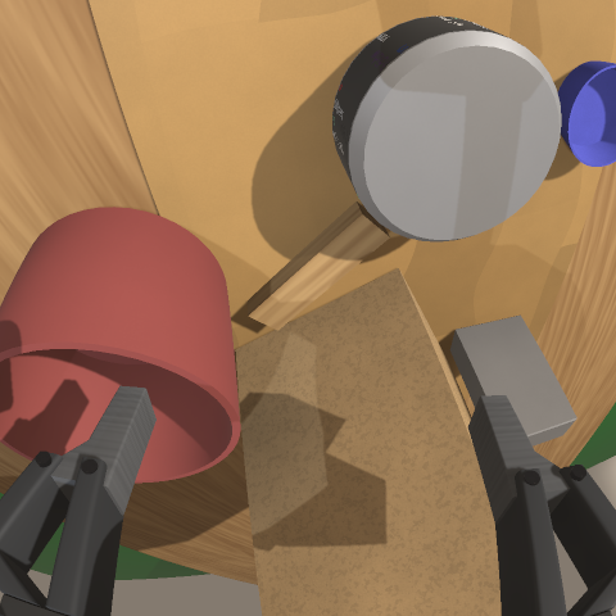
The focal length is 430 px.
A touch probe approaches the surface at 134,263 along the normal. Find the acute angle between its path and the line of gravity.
88 degrees

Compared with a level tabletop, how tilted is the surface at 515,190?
0 degrees

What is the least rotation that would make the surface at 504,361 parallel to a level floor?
90 degrees

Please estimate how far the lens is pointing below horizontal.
43 degrees

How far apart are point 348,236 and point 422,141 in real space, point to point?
6.4 cm

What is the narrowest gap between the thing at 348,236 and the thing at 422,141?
0.8 cm

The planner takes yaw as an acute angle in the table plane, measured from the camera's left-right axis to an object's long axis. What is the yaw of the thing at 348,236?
46 degrees

